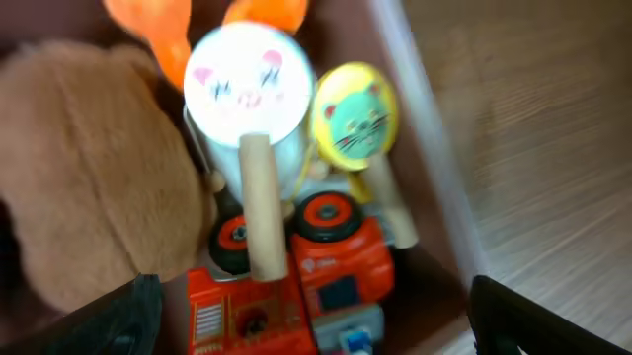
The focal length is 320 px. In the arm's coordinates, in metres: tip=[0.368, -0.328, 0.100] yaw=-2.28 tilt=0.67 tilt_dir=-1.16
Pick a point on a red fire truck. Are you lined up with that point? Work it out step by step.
Red fire truck: pixel (297, 287)
Going straight down, the gripper lands at: (285, 274)
Gap right in the picture ≈ 0.005 m
Gap up in the picture ≈ -0.006 m
Picture right, in the arm's axes = (cos(yaw), sin(yaw)) = (cos(-2.28), sin(-2.28)) = (-0.651, -0.759)
Picture up, in the arm's axes = (-sin(yaw), cos(yaw)) = (0.759, -0.651)
Move = gap right · picture right + gap up · picture up = 0.005 · (-0.651, -0.759) + (-0.006) · (0.759, -0.651) = (-0.008, 0.000) m
New position = tip + move = (0.368, -0.328) + (-0.008, 0.000) = (0.360, -0.328) m
Length of the move = √((-0.008)² + 0.000²) = 0.008 m
Lined up (within 0.02 m)? 0.008 < 0.02, so yes
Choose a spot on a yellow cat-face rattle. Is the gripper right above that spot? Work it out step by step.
Yellow cat-face rattle: pixel (355, 109)
Going straight down, the gripper lands at: (285, 274)
Gap right in the picture ≈ 0.032 m
Gap up in the picture ≈ 0.072 m
Picture right, in the arm's axes = (cos(yaw), sin(yaw)) = (cos(-2.28), sin(-2.28)) = (-0.651, -0.759)
Picture up, in the arm's axes = (-sin(yaw), cos(yaw)) = (0.759, -0.651)
Move = gap right · picture right + gap up · picture up = 0.032 · (-0.651, -0.759) + 0.072 · (0.759, -0.651) = (0.034, -0.071) m
New position = tip + move = (0.368, -0.328) + (0.034, -0.071) = (0.402, -0.399) m
Length of the move = √(0.034² + (-0.071)²) = 0.079 m
Lined up (within 0.02 m)? 0.079 ≥ 0.02, so no
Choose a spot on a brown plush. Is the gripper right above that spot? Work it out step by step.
Brown plush: pixel (90, 168)
Going straight down, the gripper lands at: (285, 274)
Gap right in the picture ≈ -0.067 m
Gap up in the picture ≈ 0.037 m
Picture right, in the arm's axes = (cos(yaw), sin(yaw)) = (cos(-2.28), sin(-2.28)) = (-0.651, -0.759)
Picture up, in the arm's axes = (-sin(yaw), cos(yaw)) = (0.759, -0.651)
Move = gap right · picture right + gap up · picture up = -0.067 · (-0.651, -0.759) + 0.037 · (0.759, -0.651) = (0.072, 0.027) m
New position = tip + move = (0.368, -0.328) + (0.072, 0.027) = (0.440, -0.301) m
Length of the move = √(0.072² + 0.027²) = 0.077 m
Lined up (within 0.02 m)? 0.077 ≥ 0.02, so no
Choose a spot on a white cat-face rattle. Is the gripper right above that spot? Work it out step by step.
White cat-face rattle: pixel (248, 79)
Going straight down, the gripper lands at: (285, 274)
Gap right in the picture ≈ -0.018 m
Gap up in the picture ≈ 0.075 m
Picture right, in the arm's axes = (cos(yaw), sin(yaw)) = (cos(-2.28), sin(-2.28)) = (-0.651, -0.759)
Picture up, in the arm's axes = (-sin(yaw), cos(yaw)) = (0.759, -0.651)
Move = gap right · picture right + gap up · picture up = -0.018 · (-0.651, -0.759) + 0.075 · (0.759, -0.651) = (0.069, -0.035) m
New position = tip + move = (0.368, -0.328) + (0.069, -0.035) = (0.437, -0.363) m
Length of the move = √(0.069² + (-0.035)²) = 0.077 m
Lined up (within 0.02 m)? 0.077 ≥ 0.02, so no
